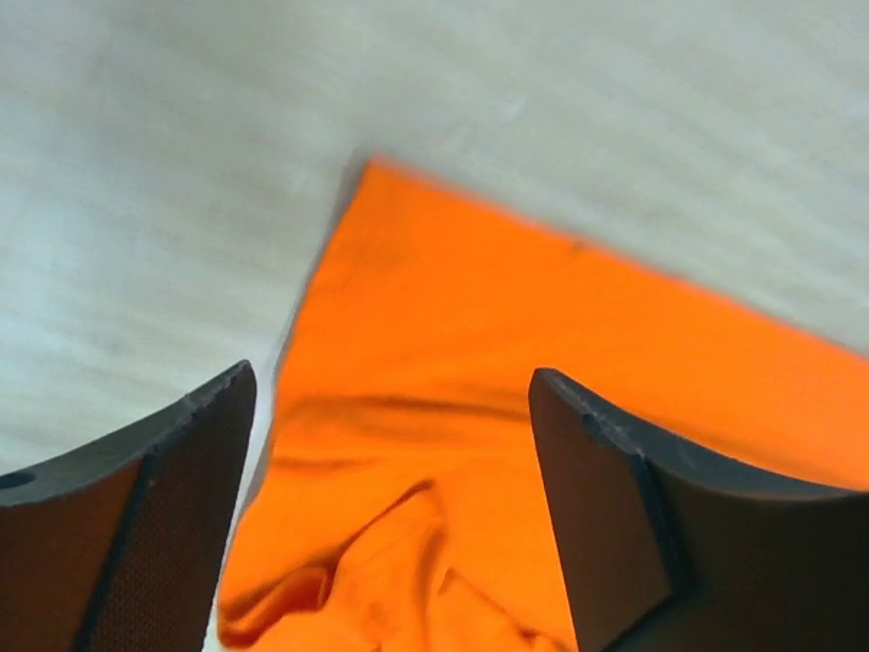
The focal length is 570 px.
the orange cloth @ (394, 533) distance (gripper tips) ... 15.4 centimetres
